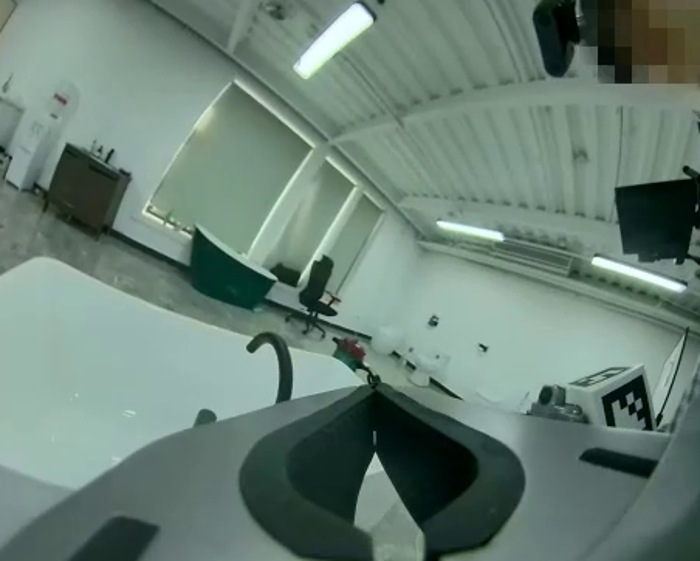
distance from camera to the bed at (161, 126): bed not found
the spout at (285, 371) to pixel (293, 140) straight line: 12.8 ft
